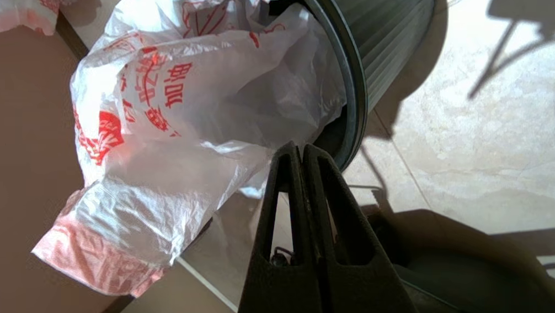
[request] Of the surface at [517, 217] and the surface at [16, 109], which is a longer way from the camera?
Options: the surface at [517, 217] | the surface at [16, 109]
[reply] the surface at [16, 109]
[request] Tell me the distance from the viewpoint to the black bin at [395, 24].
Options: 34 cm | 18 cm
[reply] 34 cm
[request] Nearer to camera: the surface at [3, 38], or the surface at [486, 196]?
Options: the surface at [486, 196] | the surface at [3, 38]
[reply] the surface at [486, 196]
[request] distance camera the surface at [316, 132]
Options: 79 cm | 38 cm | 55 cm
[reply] 38 cm
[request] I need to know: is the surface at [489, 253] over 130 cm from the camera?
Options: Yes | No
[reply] No
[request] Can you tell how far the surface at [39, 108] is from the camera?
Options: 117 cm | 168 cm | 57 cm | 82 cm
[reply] 82 cm
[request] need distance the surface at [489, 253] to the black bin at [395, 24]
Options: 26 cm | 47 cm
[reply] 47 cm
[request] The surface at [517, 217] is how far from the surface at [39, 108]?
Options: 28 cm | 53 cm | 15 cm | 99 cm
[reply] 99 cm
